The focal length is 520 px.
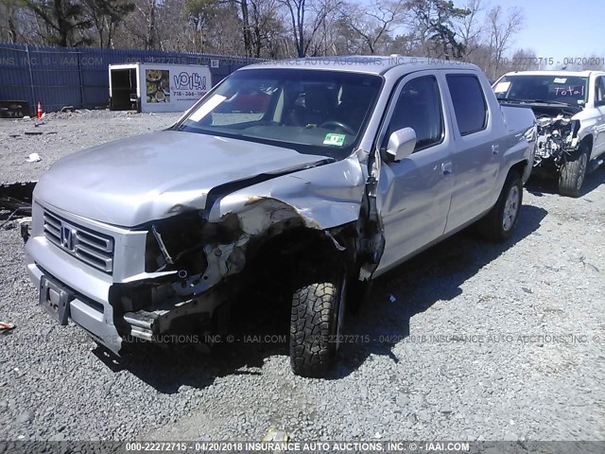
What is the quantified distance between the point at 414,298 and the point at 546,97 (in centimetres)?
647

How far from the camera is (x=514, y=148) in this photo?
5.57 meters

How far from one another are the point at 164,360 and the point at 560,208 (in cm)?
659

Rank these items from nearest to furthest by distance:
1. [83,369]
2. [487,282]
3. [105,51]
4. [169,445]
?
[169,445]
[83,369]
[487,282]
[105,51]

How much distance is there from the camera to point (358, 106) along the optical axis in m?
3.72

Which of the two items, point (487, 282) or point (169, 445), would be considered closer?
point (169, 445)

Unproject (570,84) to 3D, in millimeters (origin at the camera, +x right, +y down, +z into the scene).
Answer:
(4710, -2500, 9094)

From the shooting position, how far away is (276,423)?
290 centimetres

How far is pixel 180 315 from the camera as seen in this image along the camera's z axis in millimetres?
2795

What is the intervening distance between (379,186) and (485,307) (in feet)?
5.50

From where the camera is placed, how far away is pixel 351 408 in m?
3.04

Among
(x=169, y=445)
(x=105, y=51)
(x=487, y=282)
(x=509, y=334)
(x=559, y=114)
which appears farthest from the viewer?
(x=105, y=51)

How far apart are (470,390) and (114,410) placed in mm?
2133

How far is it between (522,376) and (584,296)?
5.62 ft

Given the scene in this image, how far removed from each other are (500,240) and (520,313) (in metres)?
1.76

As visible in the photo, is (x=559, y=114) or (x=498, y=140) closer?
(x=498, y=140)

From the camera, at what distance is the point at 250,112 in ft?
13.9

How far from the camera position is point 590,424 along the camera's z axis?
2.96m

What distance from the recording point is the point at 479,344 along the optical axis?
3777mm

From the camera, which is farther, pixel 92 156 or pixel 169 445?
pixel 92 156

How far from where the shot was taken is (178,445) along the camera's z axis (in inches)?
107

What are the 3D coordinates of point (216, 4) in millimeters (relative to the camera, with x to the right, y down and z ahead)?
(-6969, -17937, 41688)

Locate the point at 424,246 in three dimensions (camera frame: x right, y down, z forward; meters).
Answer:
(1.01, 0.16, 4.28)
